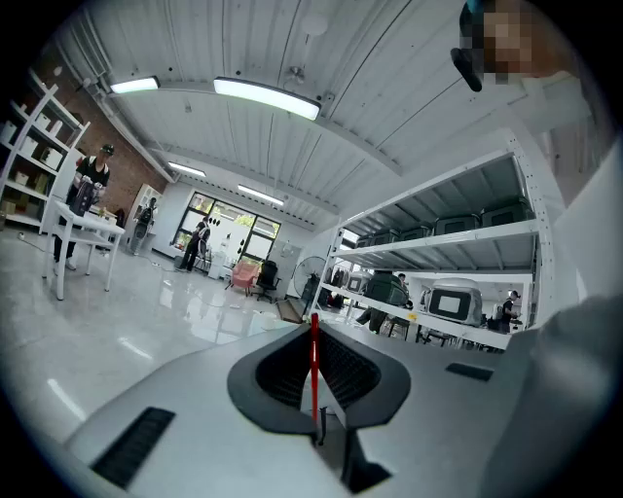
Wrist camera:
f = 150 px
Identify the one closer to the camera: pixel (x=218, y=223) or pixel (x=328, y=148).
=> Pixel (x=328, y=148).
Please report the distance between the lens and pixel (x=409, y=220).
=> About 1.33 m.
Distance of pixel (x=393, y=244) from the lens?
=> About 0.98 m.
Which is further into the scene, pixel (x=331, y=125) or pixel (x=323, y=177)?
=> Pixel (x=323, y=177).
